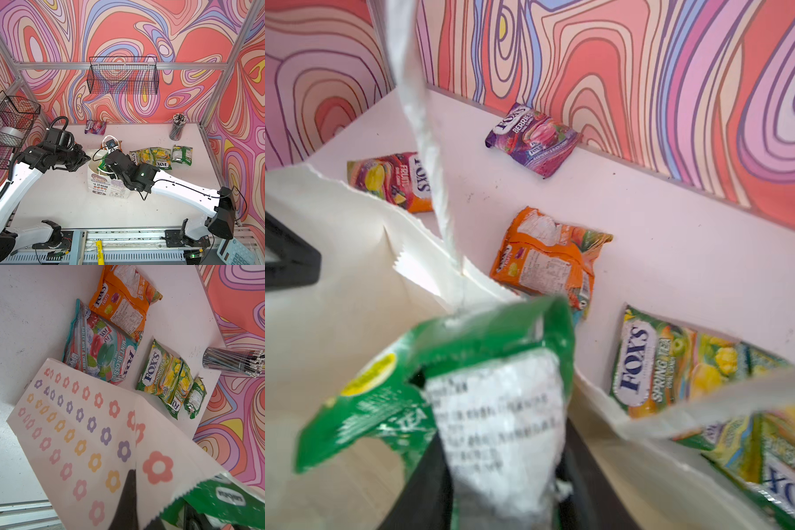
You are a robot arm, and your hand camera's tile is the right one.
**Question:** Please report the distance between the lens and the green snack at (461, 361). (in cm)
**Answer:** 6.9 cm.

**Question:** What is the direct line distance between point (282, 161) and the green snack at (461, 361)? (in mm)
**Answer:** 676 mm.

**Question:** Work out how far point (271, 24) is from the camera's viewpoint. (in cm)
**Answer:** 42.9 cm.

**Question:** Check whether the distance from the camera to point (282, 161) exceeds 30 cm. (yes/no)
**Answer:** Yes.

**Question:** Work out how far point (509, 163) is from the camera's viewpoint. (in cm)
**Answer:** 54.0 cm.

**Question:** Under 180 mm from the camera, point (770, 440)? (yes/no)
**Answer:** No.

